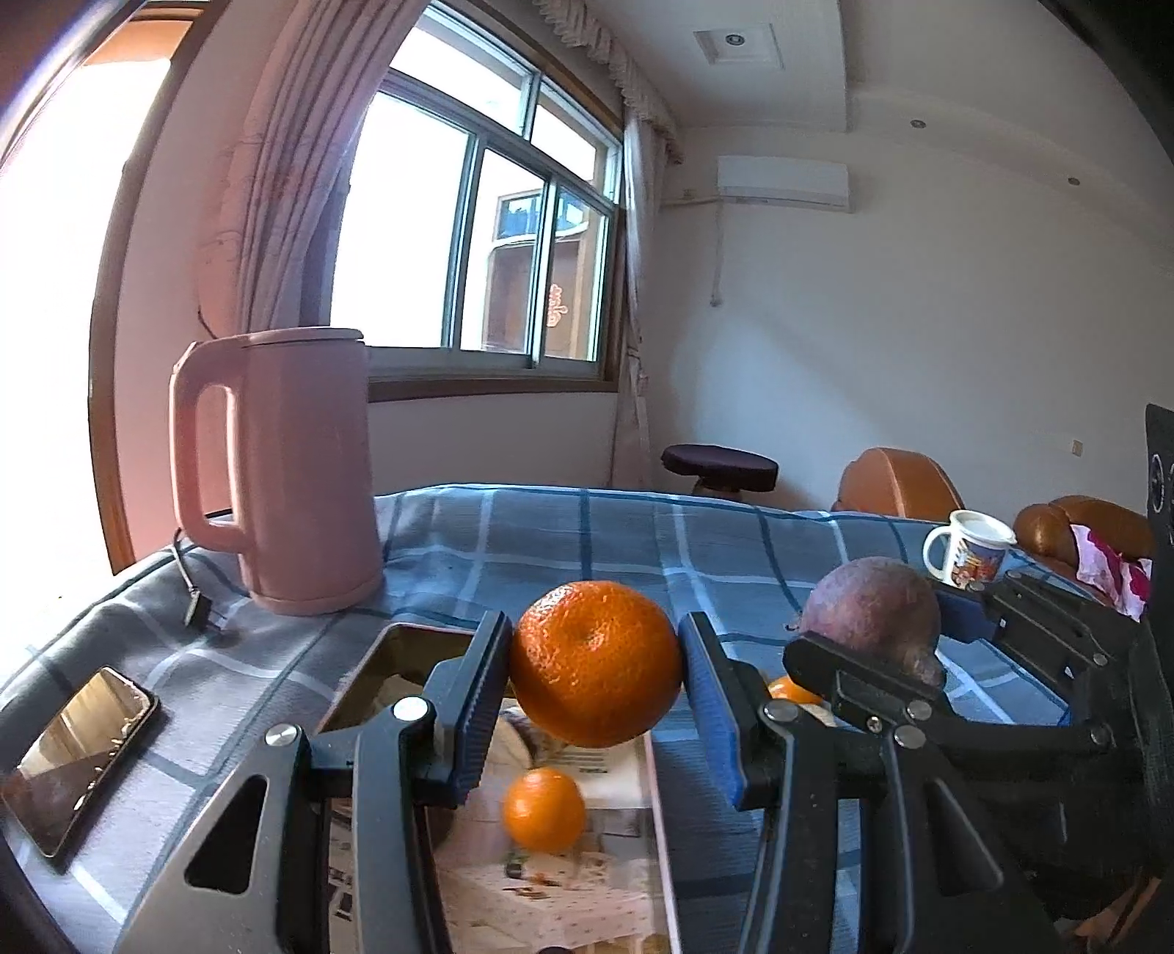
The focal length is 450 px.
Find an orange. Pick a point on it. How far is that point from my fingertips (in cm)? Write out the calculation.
Where the fingertips would meet: at (590, 623), depth ≈ 13.1 cm
Orange: at (596, 654), depth ≈ 10.1 cm
Ahead = object depth - fingertip depth = 10.1 - 13.1 = -3.0 cm
Right of the fingertips ≈ 0.2 cm
Down from the fingertips ≈ 0.0 cm
Distance = sqrt(ahead^2 + right^2 + down^2) = sqrt((-3.0)^2 + 0.2^2 + 0.0^2) = 3.0 cm
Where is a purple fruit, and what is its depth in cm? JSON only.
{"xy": [874, 604], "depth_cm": 10.9}
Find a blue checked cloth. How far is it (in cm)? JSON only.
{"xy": [462, 551], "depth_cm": 42.3}
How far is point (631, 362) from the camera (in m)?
2.464
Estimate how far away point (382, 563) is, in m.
0.393
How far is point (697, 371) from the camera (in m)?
2.572
